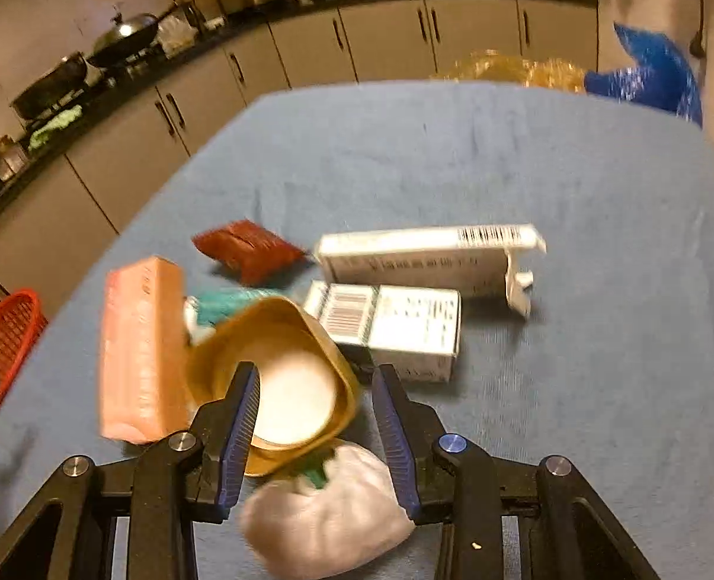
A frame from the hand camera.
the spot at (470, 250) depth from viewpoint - 16.9 cm
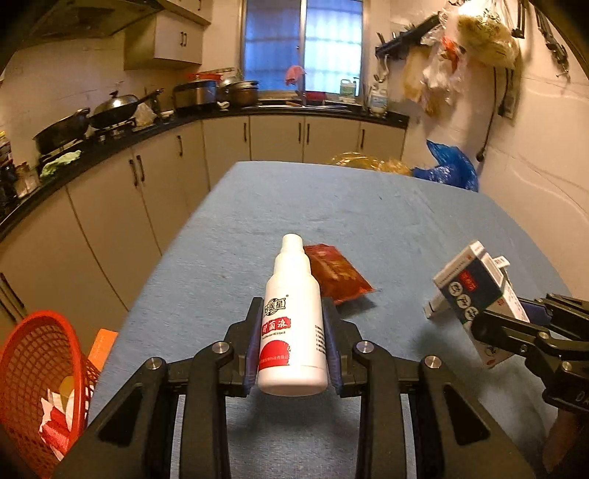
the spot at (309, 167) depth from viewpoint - 46.9 cm
